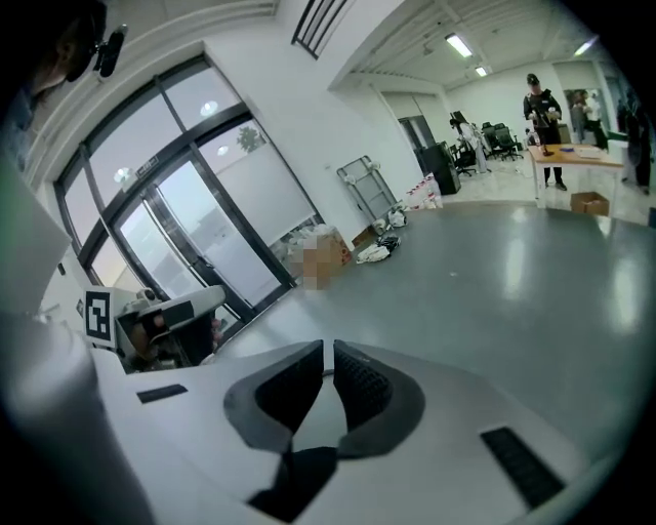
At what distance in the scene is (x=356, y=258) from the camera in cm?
200.3

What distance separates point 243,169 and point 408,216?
2478 millimetres

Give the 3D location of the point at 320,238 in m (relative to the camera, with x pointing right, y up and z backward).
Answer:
(-0.110, 0.323, -1.819)

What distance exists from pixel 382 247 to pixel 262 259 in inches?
60.87

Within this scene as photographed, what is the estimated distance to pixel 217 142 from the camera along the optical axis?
1453 millimetres

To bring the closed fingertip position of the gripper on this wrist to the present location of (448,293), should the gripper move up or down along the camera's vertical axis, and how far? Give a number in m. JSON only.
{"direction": "down", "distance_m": 0.139}

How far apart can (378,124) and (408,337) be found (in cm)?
318.1

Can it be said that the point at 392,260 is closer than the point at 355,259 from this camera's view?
Yes

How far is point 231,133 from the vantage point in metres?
1.499

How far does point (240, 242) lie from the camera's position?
6.051ft

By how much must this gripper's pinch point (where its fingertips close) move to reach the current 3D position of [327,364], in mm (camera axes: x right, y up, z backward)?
(-7, -626, -847)

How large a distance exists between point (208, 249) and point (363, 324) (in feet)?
6.535

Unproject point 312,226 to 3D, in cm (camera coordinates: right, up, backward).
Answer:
(-26.3, 59.3, -227.5)

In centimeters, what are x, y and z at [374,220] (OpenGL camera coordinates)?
(64.8, 64.1, -212.8)

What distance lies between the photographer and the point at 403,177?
2.436 metres

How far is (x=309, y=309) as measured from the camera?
1.628 m

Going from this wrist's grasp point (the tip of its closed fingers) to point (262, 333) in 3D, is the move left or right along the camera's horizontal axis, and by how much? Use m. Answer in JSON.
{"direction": "left", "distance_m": 0.786}

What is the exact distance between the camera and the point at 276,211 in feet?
6.603

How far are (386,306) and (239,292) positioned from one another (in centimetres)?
187.8

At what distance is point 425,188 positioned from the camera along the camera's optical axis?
2.516 meters

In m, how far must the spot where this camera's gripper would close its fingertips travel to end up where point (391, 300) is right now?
1.163

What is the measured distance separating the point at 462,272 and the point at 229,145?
291.5 cm

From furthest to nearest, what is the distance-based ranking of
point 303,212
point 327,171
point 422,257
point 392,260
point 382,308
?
1. point 303,212
2. point 327,171
3. point 392,260
4. point 422,257
5. point 382,308

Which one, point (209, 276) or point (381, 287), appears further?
point (209, 276)

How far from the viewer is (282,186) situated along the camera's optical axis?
1968 mm

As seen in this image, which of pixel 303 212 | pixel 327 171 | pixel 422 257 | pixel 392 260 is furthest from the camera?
pixel 303 212

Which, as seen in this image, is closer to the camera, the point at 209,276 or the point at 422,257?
the point at 422,257
